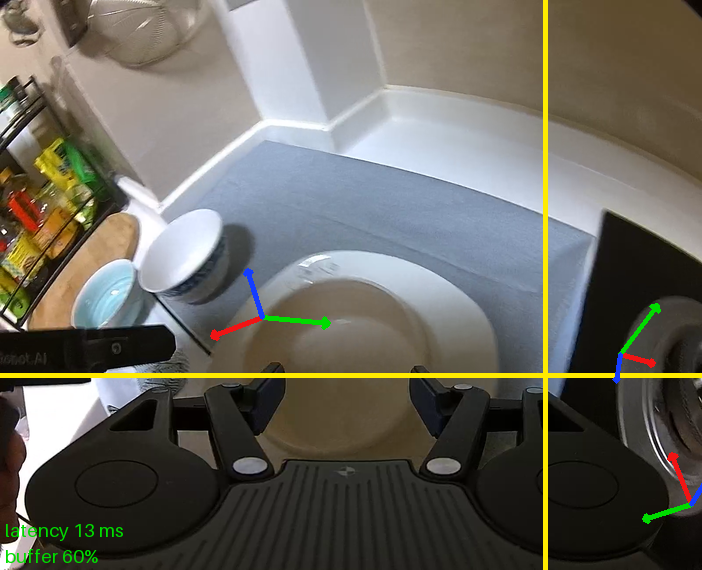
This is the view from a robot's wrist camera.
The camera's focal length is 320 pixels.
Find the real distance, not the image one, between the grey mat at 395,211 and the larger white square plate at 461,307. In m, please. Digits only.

0.160

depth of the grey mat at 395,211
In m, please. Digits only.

0.360

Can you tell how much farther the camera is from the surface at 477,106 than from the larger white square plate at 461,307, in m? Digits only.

0.140

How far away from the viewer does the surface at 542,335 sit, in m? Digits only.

0.237

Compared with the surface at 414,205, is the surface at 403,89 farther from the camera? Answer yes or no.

yes

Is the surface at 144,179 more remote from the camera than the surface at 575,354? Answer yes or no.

yes

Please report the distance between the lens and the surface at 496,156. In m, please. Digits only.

0.384

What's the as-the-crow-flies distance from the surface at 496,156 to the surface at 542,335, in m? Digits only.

0.266

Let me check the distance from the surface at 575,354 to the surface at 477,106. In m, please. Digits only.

0.350

